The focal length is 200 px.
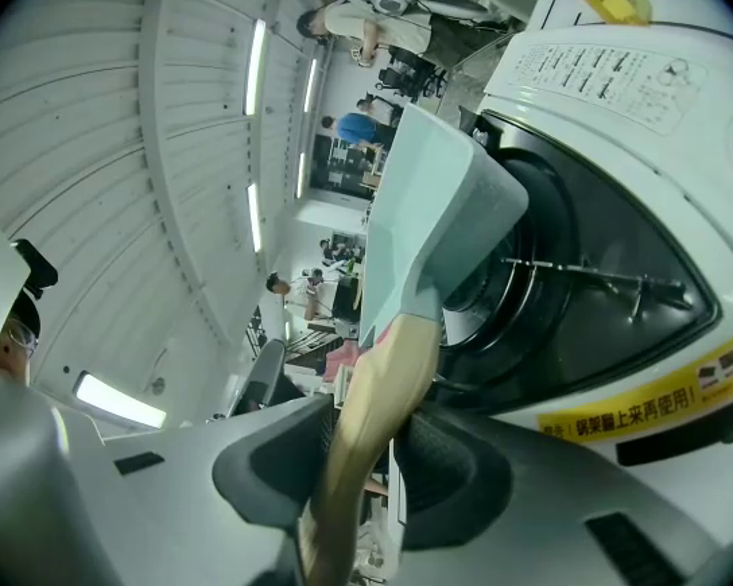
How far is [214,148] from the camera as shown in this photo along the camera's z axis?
2091mm

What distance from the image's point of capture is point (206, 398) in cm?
285.8

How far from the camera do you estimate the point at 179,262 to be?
80.01 inches

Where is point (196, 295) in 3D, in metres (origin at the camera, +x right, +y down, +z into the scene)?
(-2.426, 0.025, 2.399)

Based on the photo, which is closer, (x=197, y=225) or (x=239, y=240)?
(x=197, y=225)

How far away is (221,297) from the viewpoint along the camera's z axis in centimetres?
330.0

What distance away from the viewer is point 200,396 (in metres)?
2.76

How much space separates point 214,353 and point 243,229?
2.50m

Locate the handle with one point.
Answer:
[367,422]

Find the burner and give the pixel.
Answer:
[576,287]

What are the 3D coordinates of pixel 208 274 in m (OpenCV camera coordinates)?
(-2.522, -0.315, 2.761)

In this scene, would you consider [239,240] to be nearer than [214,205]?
No

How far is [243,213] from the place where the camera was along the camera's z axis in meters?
3.47

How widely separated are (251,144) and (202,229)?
184.5cm

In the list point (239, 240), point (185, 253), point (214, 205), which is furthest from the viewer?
point (239, 240)

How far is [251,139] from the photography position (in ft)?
9.31

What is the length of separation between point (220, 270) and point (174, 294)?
1131 millimetres

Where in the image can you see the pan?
(434, 206)

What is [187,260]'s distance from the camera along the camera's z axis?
203.6 cm

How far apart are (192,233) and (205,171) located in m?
0.86
